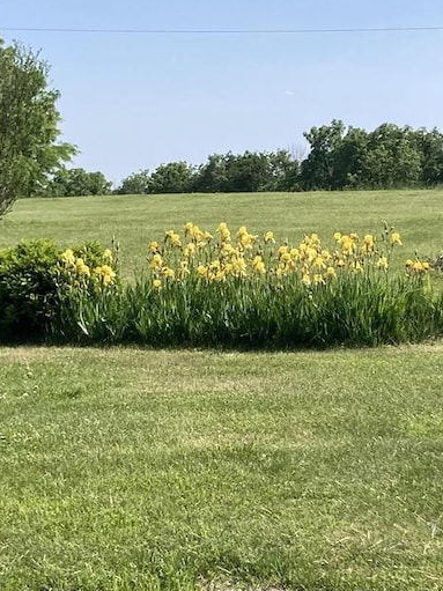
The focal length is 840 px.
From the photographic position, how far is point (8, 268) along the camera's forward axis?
735cm

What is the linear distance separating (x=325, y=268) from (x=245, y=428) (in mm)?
3163

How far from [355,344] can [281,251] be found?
1.11 m

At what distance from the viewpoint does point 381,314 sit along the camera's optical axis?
7.00m

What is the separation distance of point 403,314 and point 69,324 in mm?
2859

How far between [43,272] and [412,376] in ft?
11.2

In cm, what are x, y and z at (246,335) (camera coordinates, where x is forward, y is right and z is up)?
(701, 21, -34)

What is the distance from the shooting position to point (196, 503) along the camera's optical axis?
3499 millimetres

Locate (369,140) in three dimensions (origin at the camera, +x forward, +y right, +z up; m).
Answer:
(60.24, 10.53, 11.00)

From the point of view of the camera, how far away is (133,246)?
1521 centimetres

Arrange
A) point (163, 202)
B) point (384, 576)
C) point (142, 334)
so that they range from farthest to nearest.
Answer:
point (163, 202) → point (142, 334) → point (384, 576)

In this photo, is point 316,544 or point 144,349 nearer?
point 316,544

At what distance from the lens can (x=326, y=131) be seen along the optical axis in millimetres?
60927

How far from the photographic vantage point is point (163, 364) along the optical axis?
631 centimetres

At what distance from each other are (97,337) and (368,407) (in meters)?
3.00

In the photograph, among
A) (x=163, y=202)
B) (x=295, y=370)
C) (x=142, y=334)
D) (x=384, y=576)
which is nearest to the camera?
(x=384, y=576)

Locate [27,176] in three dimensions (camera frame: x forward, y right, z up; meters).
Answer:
(22.49, -5.20, 3.18)

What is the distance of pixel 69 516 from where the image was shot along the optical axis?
336 centimetres

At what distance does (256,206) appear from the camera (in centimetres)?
2747

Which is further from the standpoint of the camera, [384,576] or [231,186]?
[231,186]

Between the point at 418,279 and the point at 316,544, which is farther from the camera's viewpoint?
the point at 418,279

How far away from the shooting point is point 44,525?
3.27 m

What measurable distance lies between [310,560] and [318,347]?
399cm
